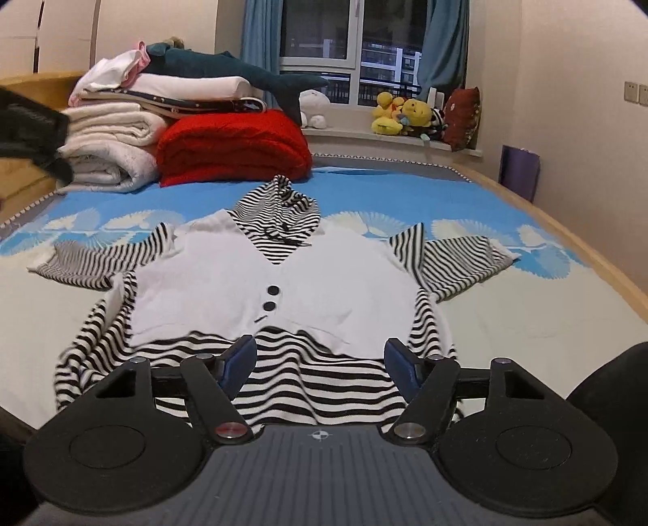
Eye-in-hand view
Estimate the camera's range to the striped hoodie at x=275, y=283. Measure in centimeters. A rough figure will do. Maybe 50 cm.
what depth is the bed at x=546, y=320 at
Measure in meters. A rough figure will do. Somewhere near 0.44 m.
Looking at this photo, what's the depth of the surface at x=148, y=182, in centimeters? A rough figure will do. The depth is 102 cm.
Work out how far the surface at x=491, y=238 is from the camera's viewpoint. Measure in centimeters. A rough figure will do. Approximately 72 cm.
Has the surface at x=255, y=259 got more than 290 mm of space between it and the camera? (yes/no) Yes
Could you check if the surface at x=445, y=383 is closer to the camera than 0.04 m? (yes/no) No
